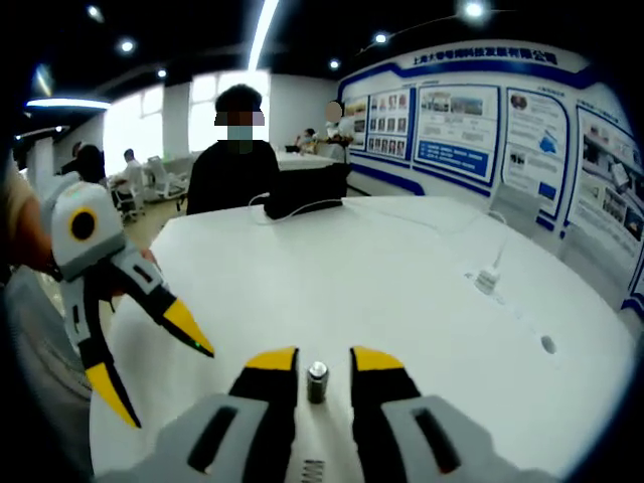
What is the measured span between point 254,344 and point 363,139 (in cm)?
379.5

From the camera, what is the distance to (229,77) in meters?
2.88

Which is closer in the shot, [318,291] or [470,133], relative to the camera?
[318,291]

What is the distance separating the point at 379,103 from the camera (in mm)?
2678

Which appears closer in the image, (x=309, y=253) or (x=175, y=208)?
(x=309, y=253)

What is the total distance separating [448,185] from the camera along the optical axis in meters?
2.01

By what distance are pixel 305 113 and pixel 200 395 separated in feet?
15.64

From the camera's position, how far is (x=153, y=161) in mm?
1807

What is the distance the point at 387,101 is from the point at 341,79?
180.9 centimetres

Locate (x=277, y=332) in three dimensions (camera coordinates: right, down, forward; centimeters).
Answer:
(-5.2, 9.2, 21.5)

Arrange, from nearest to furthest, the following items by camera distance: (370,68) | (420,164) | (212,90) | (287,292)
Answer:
(287,292) → (420,164) → (370,68) → (212,90)

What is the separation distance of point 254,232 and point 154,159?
8.519ft

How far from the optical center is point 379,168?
122.57 inches

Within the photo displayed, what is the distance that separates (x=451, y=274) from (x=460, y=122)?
2214 mm

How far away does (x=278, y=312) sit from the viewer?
0.24 meters

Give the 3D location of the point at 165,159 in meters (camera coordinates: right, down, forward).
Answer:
(-3.305, -1.852, 3.174)

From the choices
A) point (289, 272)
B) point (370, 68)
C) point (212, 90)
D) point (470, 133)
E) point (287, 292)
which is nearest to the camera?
point (287, 292)

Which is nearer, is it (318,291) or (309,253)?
(318,291)

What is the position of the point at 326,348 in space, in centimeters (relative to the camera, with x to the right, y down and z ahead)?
(0.2, 10.2, 20.0)

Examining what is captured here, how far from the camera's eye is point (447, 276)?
0.32 metres

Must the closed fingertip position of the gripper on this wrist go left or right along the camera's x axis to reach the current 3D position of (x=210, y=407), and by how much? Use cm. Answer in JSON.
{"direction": "left", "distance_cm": 4.8}

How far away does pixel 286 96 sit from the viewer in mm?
3513

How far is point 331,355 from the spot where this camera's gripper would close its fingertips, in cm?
8.1

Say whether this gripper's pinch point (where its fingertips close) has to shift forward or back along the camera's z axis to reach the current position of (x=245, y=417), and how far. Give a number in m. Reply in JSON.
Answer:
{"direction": "back", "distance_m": 0.071}

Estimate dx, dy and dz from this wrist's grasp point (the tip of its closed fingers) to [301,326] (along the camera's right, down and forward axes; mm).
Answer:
(-31, 26, 101)

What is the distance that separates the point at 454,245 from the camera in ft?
1.41

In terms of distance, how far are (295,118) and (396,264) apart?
4493 mm
